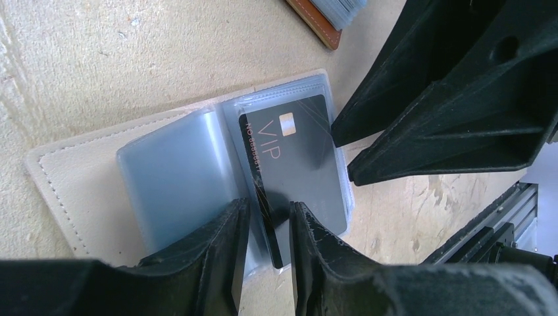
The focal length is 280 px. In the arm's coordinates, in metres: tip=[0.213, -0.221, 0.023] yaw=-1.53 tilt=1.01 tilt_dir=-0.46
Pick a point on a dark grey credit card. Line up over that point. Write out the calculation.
Dark grey credit card: at (289, 147)
Spot straight below the gripper: (268, 206)
Error right in the picture: about 0.009 m
Error up in the picture: about 0.031 m
Picture right, in the arm's axes = (cos(yaw), sin(yaw)) = (cos(-1.53), sin(-1.53)) = (0.041, -0.999)
Picture up, in the arm's axes = (-sin(yaw), cos(yaw)) = (0.999, 0.041)
Move = error right * picture right + error up * picture up = 0.009 * (0.041, -0.999) + 0.031 * (0.999, 0.041) = (0.031, -0.008) m
Target = tip + move = (0.213, -0.221) + (0.031, -0.008) = (0.244, -0.229) m
Distance to move = sqrt(0.031^2 + (-0.008)^2) = 0.032 m
Lined up already (within 0.02 m)? 0.032 >= 0.02, so no
